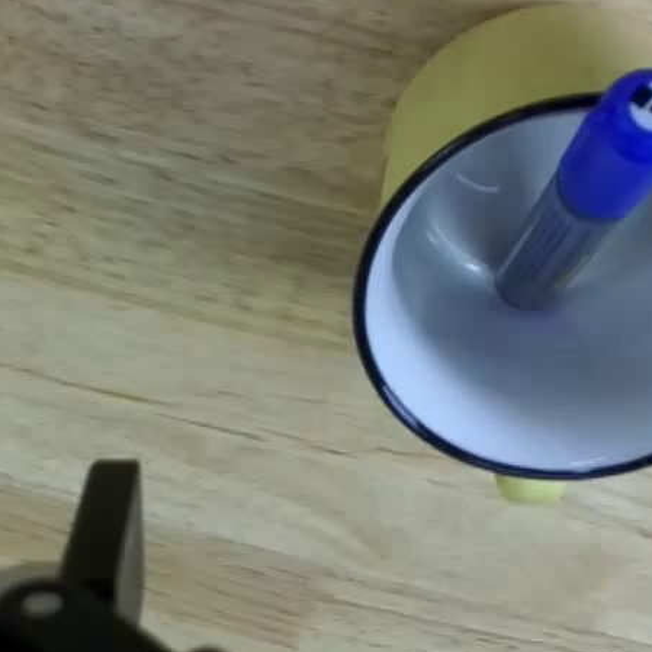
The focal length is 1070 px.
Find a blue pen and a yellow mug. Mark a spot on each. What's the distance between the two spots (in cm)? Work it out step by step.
Blue pen: at (639, 127), depth ≈ 18.4 cm
Yellow mug: at (581, 388), depth ≈ 27.3 cm
Gap across the image ≈ 5.0 cm
Depth gap = 27.3 − 18.4 = 8.9 cm
Straight-line distance = √(gap across the image² + depth gap²) = √(5.0² + 8.9²) = 10.2 cm
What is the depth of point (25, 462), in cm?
39.6
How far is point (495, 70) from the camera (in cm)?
23.7
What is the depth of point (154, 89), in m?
0.307
